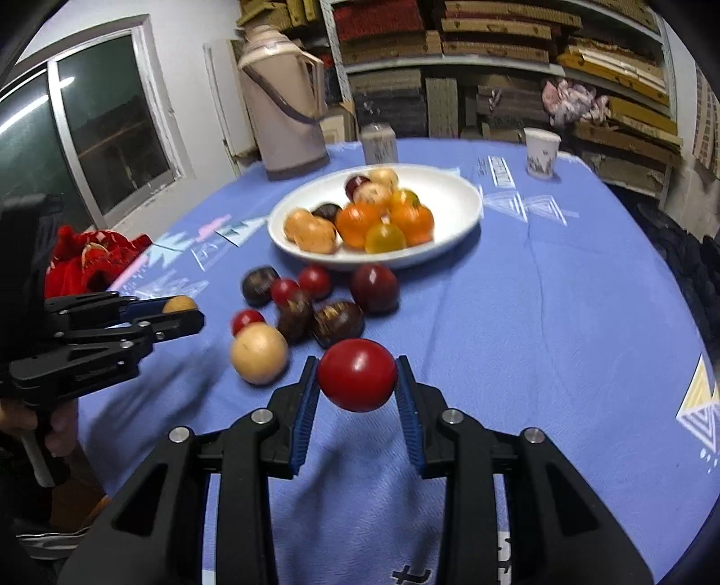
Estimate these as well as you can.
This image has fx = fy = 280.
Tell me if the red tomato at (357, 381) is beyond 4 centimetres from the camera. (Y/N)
Y
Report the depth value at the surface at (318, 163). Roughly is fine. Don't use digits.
Fifty-eight centimetres
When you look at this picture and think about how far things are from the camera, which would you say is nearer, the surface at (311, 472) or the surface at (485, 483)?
The surface at (485, 483)
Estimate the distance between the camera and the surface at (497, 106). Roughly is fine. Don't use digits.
Ninety-eight centimetres
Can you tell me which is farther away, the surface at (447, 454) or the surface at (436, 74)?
The surface at (436, 74)
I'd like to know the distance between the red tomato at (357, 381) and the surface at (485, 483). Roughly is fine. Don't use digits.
Six centimetres
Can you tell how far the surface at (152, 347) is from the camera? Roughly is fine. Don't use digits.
Thirteen centimetres
